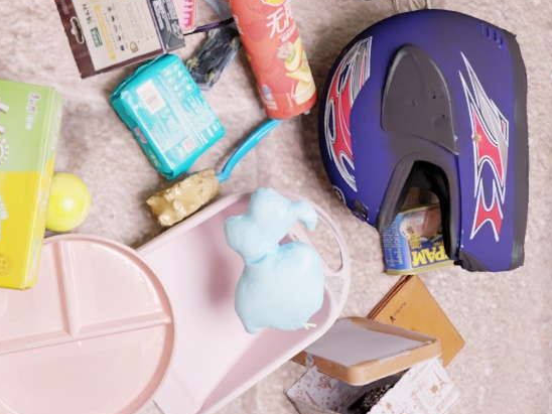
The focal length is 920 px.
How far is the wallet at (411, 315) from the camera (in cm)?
123.4
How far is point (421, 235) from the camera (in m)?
1.20
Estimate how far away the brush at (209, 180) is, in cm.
110.6
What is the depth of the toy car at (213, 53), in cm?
111.3
